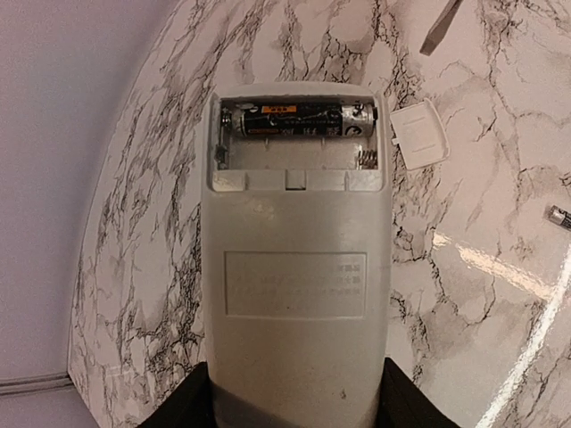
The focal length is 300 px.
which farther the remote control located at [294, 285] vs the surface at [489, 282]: surface at [489, 282]
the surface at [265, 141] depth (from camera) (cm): 8.7
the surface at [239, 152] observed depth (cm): 8.7
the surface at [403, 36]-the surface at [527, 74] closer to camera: surface at [527, 74]
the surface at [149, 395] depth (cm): 32.1
